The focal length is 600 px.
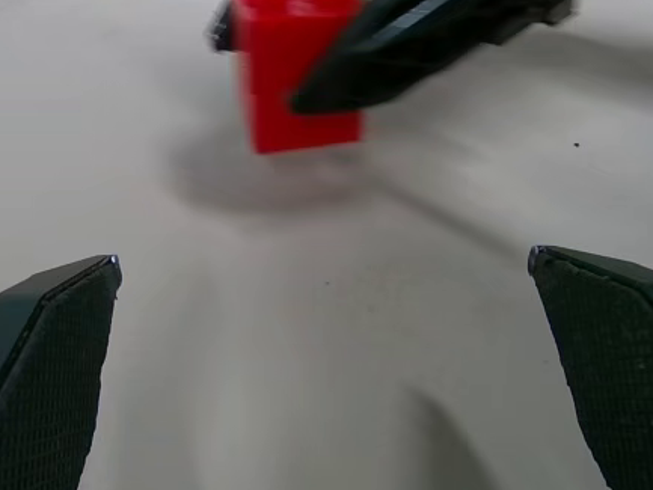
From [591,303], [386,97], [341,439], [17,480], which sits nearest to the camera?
[17,480]

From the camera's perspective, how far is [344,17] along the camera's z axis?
5.62 inches

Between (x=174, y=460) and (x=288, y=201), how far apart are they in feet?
0.285

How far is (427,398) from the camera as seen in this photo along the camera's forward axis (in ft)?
0.421

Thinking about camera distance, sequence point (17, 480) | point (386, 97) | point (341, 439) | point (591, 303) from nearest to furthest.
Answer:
point (17, 480)
point (591, 303)
point (341, 439)
point (386, 97)

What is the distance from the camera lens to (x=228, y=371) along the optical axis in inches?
5.12

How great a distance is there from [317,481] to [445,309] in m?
0.055

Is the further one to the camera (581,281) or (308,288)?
(308,288)

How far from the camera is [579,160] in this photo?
0.657 ft

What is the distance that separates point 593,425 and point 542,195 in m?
0.110

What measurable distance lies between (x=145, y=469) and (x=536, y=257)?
81 millimetres

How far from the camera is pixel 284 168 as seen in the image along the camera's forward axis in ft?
0.623

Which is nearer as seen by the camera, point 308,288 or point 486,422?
point 486,422

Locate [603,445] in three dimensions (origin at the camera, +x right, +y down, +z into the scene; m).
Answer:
(0.038, 0.027, 0.084)

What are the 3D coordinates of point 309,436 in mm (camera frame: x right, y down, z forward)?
(-3, 38, 120)

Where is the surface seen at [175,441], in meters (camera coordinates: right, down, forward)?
(-0.030, 0.039, 0.116)

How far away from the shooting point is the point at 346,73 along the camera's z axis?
0.138 metres

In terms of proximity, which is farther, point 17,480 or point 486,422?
point 486,422

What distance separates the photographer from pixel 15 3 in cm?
29.4

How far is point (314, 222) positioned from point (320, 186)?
1.8cm

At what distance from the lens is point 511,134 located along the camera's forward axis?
0.690 feet

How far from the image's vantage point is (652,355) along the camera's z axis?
0.242 feet

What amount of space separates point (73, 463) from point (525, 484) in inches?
3.21
